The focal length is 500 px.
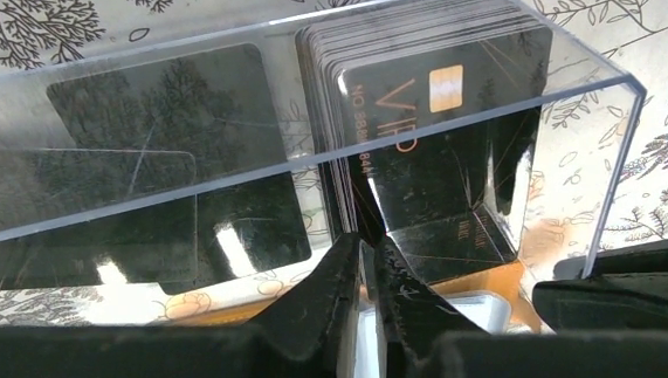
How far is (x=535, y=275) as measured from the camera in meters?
0.239

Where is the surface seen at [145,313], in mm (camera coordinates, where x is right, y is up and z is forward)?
(-70, -47, 196)

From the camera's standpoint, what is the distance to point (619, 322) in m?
0.112

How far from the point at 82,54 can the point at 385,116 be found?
8.0 centimetres

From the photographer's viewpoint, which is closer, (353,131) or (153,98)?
(353,131)

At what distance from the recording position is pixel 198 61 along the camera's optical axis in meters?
0.131

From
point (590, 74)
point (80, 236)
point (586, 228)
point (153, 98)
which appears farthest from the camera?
point (586, 228)

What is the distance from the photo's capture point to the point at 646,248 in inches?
4.88

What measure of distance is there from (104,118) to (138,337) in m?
0.104

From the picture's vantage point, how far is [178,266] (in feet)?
0.595

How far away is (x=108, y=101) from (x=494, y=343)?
0.120 m

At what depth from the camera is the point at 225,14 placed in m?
0.131

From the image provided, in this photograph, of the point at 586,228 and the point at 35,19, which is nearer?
the point at 35,19

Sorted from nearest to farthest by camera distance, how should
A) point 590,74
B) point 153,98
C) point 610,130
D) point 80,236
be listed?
point 590,74 → point 153,98 → point 80,236 → point 610,130

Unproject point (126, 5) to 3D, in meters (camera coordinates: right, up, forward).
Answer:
(-0.050, 0.045, 0.125)

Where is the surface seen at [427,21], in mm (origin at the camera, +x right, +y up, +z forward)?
(24, 43, 125)

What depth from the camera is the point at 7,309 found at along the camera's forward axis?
0.591 ft

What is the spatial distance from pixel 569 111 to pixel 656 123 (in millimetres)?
45

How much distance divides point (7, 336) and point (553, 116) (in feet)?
0.582

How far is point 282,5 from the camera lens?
0.433ft

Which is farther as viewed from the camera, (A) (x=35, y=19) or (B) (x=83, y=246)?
(B) (x=83, y=246)

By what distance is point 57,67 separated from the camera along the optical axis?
0.429ft

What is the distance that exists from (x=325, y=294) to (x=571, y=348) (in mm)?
67
